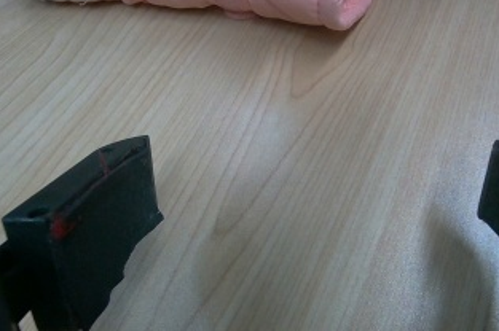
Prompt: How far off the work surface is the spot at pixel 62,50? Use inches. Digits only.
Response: 0.0

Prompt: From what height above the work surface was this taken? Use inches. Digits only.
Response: 4.3

